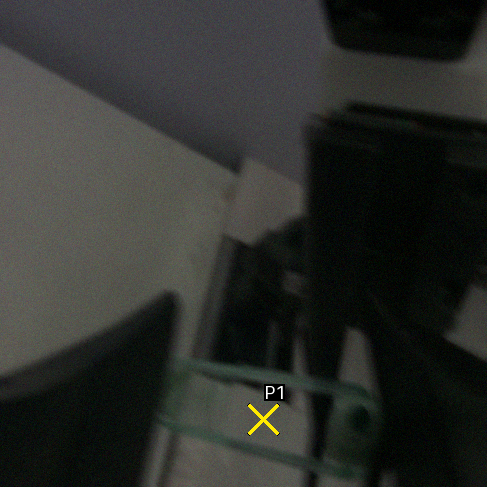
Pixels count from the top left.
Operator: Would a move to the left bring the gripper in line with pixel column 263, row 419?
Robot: yes
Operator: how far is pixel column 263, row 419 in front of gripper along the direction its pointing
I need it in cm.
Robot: Pixel column 263, row 419: 9.6 cm.
